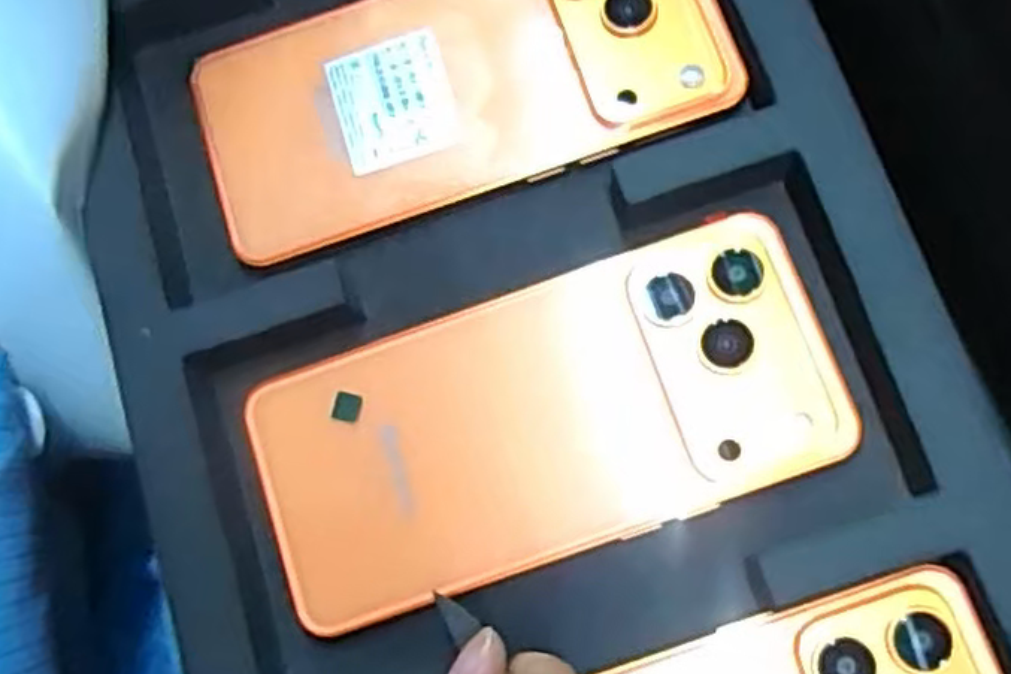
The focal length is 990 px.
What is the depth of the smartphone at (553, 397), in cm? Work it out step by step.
Opposite edges: (271, 528), (824, 331)
Real size across the view: about 16.5 cm
Apparent size = sqrt((824 - 271)^2 + (528 - 331)^2) = 587 px
Depth = focal length * real size / apparent size = 990 * 16.5 / 587 = 27.8 cm
